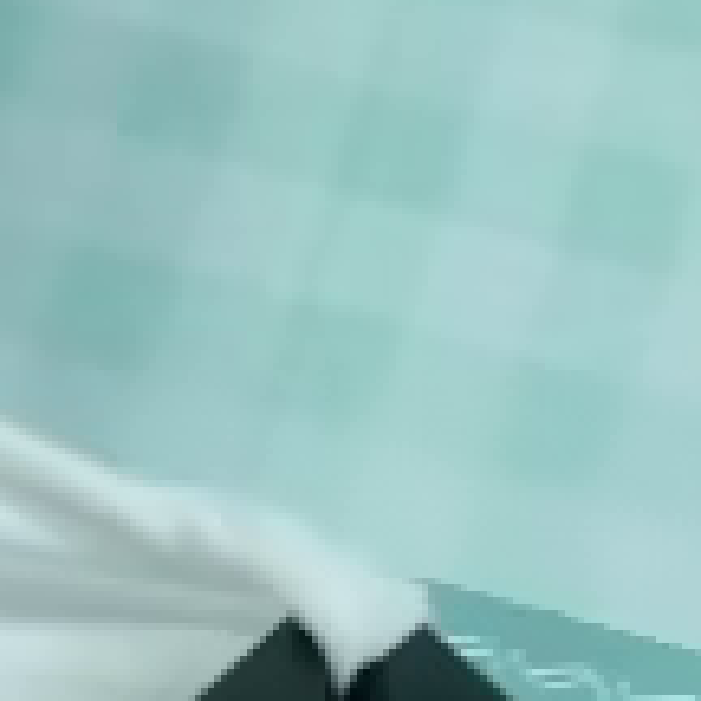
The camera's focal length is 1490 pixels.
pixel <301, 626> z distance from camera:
18.3 centimeters
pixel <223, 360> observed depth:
50.7 centimeters
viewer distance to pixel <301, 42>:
52.1 centimeters
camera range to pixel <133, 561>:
49.8 centimeters
